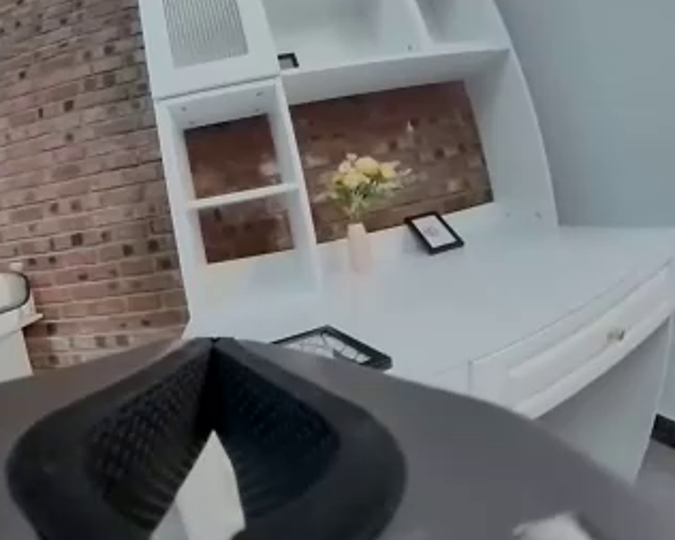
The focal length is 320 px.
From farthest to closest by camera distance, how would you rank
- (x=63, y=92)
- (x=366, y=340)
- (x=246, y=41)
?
(x=63, y=92) → (x=246, y=41) → (x=366, y=340)

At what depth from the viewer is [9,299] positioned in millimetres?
139

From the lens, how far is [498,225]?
3.434ft

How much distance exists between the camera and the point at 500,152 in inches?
39.26

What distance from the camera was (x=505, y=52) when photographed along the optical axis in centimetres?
80.2

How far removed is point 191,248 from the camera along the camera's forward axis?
2.094ft

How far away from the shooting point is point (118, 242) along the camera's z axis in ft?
2.737

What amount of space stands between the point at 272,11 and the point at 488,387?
1026 mm

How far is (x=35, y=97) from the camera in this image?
639mm

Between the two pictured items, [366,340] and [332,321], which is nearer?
[366,340]

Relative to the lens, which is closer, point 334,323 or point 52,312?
point 334,323

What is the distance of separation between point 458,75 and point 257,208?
2.529ft

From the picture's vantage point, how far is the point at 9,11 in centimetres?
50.9

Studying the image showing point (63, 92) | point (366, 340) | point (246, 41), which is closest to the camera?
point (366, 340)

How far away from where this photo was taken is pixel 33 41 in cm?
58.3

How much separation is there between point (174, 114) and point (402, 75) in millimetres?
641

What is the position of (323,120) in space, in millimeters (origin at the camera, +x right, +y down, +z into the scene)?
(-23, -464, 966)

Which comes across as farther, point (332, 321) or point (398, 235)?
point (398, 235)

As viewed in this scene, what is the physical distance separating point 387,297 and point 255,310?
0.859ft

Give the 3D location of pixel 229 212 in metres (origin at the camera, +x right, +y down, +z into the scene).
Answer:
(-0.317, -0.166, 0.925)

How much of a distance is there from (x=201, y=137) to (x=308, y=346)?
0.717 metres

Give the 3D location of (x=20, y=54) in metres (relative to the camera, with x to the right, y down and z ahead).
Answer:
(-1.064, -0.714, 0.576)

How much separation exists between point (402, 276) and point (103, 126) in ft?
3.166
